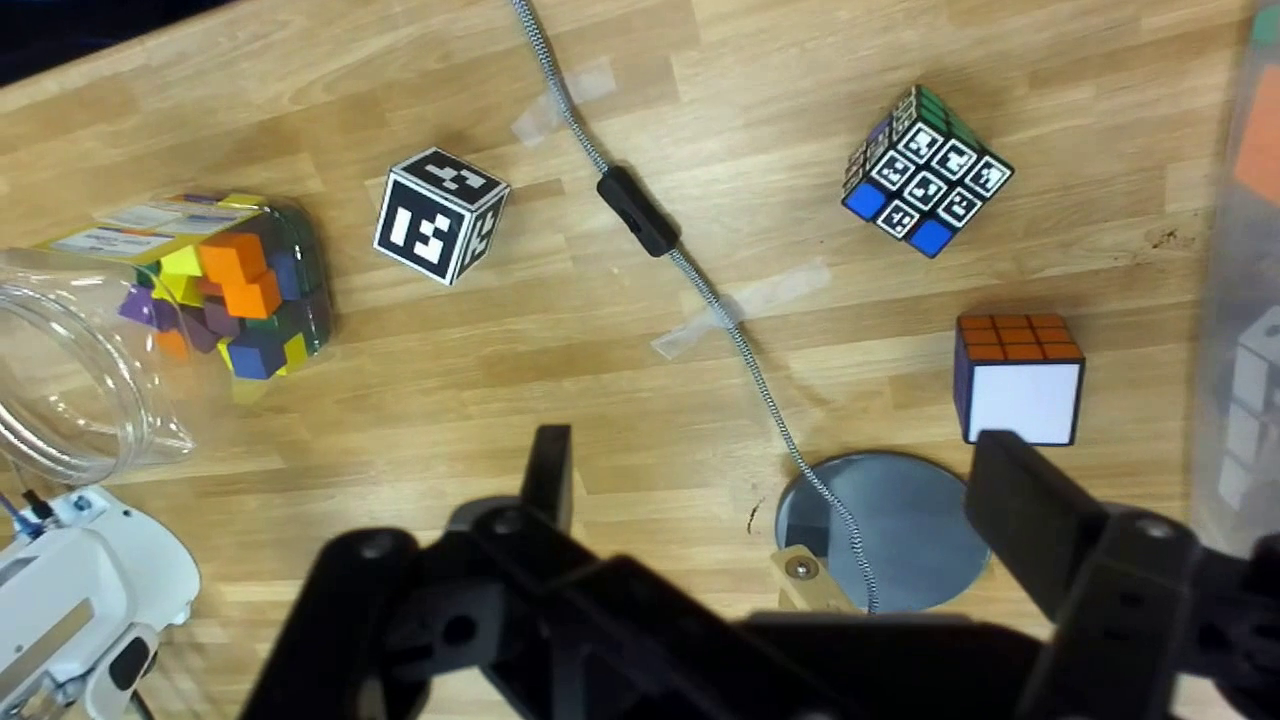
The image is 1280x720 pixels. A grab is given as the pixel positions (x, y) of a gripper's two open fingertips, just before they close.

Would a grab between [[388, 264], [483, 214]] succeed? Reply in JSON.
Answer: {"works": false, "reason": "finger_hits_object"}

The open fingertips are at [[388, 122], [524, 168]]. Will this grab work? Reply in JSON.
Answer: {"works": false, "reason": "slips"}

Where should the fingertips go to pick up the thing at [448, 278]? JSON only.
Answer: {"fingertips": [[381, 178], [510, 230]]}

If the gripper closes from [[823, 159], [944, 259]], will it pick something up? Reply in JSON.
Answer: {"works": true}

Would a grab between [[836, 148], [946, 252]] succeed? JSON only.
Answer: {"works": true}

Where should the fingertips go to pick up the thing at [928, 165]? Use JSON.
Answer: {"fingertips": [[866, 226], [972, 108]]}

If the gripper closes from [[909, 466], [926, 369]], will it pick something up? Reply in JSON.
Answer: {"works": false, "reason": "misses"}

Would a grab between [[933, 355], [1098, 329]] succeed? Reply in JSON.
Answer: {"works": true}

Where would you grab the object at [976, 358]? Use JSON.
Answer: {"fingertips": [[945, 397], [1096, 350]]}

